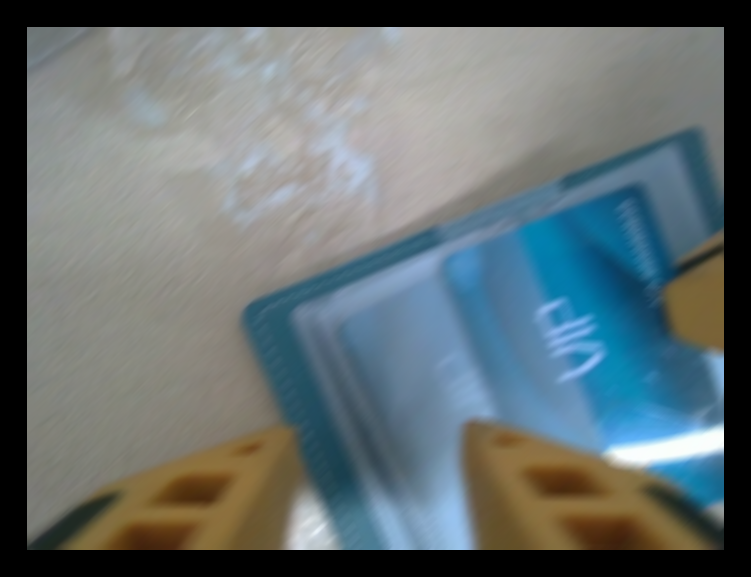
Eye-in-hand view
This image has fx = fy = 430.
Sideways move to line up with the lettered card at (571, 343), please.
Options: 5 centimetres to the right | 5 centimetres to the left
5 centimetres to the right
